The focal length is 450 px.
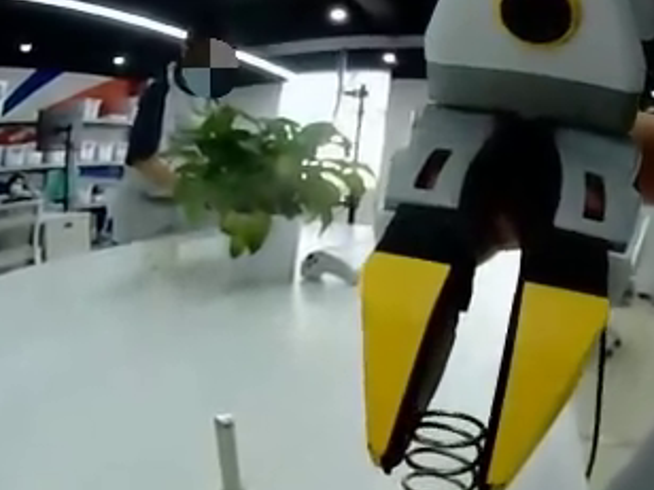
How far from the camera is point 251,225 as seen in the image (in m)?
0.776

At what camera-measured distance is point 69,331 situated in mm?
541

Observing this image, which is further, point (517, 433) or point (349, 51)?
point (349, 51)

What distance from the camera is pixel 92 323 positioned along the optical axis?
0.582m

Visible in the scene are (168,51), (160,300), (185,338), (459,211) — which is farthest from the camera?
(168,51)

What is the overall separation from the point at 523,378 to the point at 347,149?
81.8 centimetres

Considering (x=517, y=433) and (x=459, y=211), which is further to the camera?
(x=459, y=211)

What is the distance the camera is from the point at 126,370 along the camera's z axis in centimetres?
43.2

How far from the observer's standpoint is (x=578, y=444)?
297 mm

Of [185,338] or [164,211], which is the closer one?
[185,338]

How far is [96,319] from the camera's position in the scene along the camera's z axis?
0.597 meters

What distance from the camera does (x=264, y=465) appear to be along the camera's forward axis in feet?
0.921

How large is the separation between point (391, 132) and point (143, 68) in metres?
3.328

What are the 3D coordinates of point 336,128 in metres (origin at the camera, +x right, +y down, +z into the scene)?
(0.011, -0.224, 0.844)

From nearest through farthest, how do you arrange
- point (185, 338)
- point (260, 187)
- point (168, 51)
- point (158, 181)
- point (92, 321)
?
point (185, 338) → point (92, 321) → point (260, 187) → point (158, 181) → point (168, 51)

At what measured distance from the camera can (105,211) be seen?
4.584 metres

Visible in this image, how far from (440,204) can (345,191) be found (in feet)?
2.537

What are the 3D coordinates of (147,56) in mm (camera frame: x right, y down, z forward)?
(-2399, -2518, 5158)

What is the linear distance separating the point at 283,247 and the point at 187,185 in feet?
0.723

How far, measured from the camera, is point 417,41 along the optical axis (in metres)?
4.978

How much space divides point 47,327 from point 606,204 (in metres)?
0.672

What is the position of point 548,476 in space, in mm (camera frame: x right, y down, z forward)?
(155, 162, 258)

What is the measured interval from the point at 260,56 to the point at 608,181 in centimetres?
614.0
